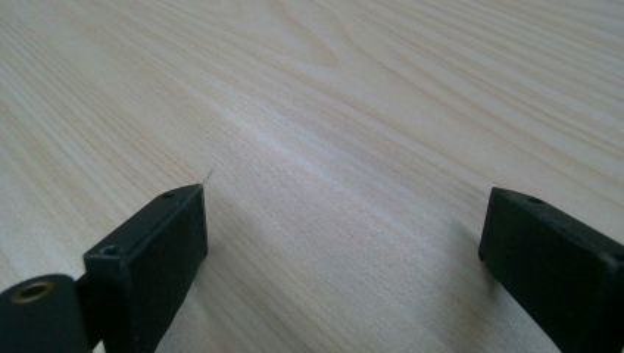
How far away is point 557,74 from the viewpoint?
0.449ft

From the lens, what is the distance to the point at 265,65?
14.0cm

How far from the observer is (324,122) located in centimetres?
12.5

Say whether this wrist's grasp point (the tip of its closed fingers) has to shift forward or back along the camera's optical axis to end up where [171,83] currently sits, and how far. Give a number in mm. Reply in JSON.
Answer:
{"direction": "forward", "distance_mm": 23}

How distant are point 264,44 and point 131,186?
0.084 metres

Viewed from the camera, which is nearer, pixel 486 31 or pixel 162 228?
pixel 162 228

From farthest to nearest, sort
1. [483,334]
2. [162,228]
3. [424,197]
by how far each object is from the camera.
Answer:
[424,197]
[483,334]
[162,228]

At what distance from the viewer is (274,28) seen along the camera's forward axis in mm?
152

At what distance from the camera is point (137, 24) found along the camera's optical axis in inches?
6.06

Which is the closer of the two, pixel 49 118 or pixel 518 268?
pixel 518 268

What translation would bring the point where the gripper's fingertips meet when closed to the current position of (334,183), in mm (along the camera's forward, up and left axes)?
(0, 4, 1)

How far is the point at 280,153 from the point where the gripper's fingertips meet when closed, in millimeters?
26

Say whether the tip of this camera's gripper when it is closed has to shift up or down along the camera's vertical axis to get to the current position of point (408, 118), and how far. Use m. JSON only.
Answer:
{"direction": "up", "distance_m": 0.029}

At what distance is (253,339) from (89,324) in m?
0.046

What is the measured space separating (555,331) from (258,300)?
7.2 centimetres

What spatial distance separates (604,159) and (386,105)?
0.267 feet

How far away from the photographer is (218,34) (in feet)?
0.493

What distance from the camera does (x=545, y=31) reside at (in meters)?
0.150

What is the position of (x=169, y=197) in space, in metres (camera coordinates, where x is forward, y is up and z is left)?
(0.076, -0.005, 0.034)

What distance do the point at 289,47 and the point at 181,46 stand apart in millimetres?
49

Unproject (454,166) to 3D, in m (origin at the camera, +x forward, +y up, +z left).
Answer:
(0.116, 0.003, -0.052)

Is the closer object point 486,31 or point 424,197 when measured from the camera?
point 424,197

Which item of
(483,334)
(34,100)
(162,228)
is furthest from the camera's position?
(34,100)

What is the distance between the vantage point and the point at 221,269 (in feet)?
0.323

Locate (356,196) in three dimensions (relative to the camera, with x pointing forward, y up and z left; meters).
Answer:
(0.110, -0.007, -0.016)

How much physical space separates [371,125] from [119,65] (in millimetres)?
113

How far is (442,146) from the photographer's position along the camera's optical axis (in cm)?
12.0
